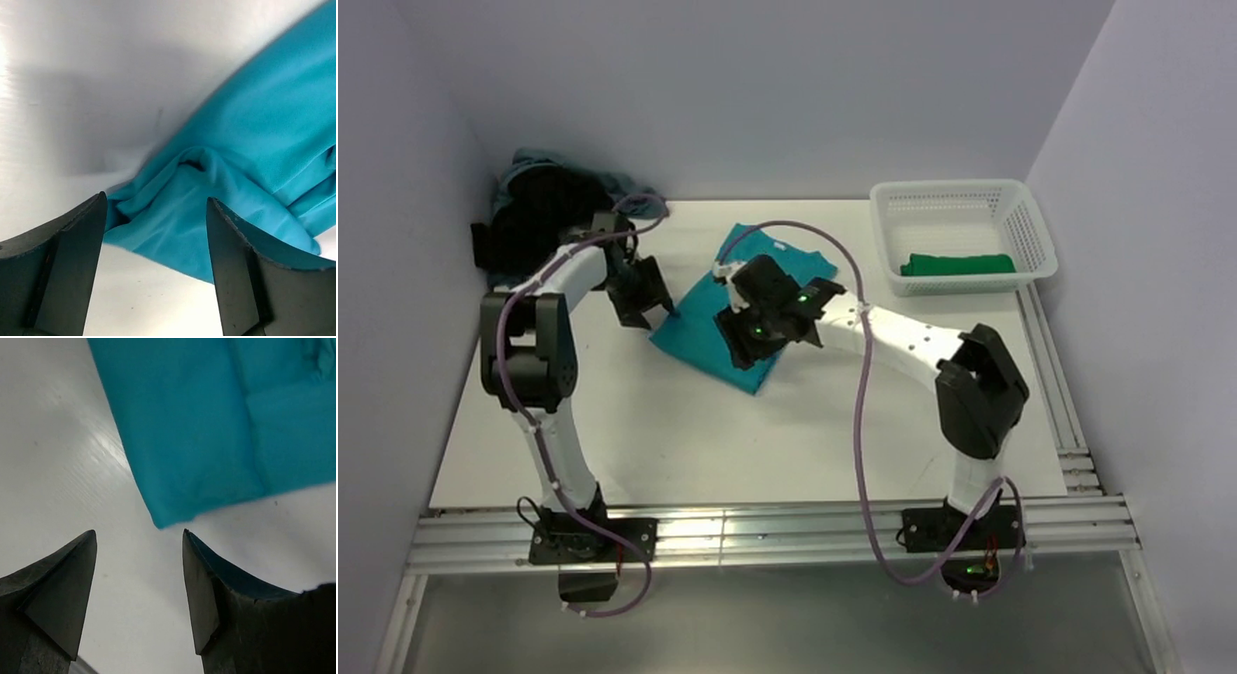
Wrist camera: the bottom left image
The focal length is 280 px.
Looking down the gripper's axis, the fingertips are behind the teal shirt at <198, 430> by 10 cm.
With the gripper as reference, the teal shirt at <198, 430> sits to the right.
